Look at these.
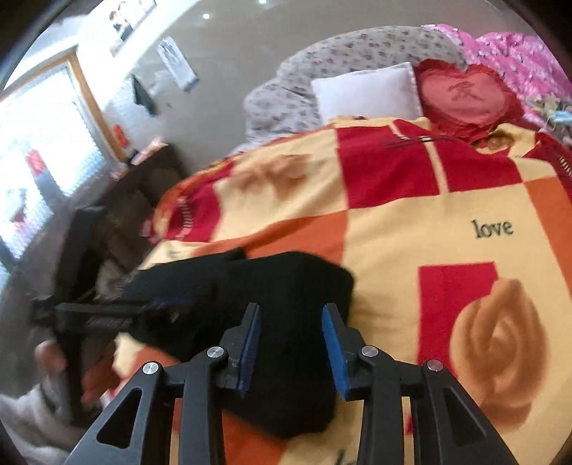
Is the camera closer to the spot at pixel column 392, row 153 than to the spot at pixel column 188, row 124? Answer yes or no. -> Yes
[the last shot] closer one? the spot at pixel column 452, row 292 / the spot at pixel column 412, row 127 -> The spot at pixel column 452, row 292
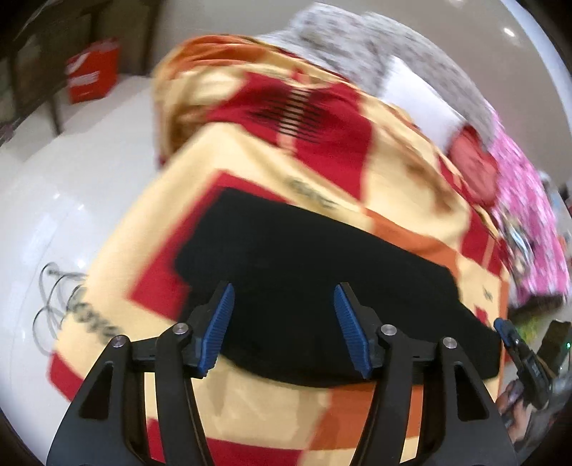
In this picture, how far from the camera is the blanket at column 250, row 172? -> 0.231 metres
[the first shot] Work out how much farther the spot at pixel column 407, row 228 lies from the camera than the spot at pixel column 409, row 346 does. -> 0.080 metres
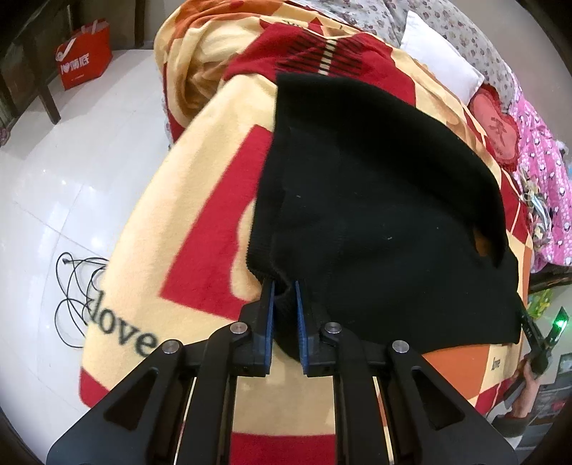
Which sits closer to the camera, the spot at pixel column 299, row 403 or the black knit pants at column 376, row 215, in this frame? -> The spot at pixel column 299, row 403
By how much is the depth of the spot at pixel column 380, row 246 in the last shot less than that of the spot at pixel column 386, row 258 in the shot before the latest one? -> 0.040 metres
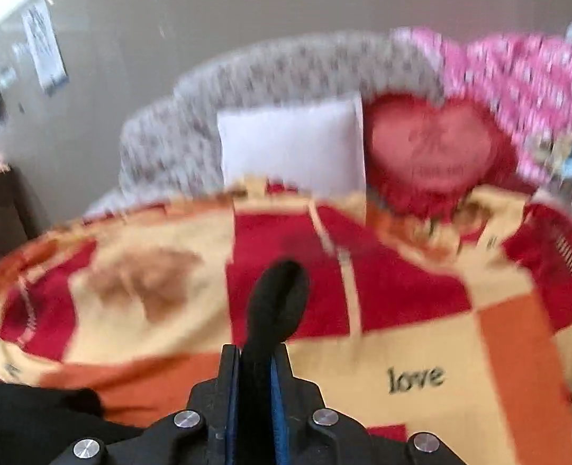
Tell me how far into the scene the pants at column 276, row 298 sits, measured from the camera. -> 0.114 metres
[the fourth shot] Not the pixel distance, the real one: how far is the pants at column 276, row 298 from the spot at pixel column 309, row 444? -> 0.055 metres
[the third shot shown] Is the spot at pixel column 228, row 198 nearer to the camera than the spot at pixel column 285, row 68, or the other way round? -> The spot at pixel column 228, row 198
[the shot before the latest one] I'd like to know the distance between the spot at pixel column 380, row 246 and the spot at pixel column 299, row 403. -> 0.130 metres
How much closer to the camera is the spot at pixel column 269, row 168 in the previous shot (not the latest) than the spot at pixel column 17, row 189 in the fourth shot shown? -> 1.239 metres
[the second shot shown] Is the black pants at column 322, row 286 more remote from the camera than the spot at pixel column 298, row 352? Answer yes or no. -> Yes
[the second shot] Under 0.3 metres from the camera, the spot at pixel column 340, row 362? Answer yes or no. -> Yes
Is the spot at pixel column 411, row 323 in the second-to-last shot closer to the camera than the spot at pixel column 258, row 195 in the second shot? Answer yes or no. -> Yes
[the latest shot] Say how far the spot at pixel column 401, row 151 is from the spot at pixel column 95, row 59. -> 1.300 metres
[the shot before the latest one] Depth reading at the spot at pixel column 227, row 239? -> 0.141 metres
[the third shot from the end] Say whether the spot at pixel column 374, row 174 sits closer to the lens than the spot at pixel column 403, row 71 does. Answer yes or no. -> Yes
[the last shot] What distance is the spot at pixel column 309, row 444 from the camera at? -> 0.068 metres
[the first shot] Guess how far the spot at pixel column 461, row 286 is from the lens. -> 0.153 metres
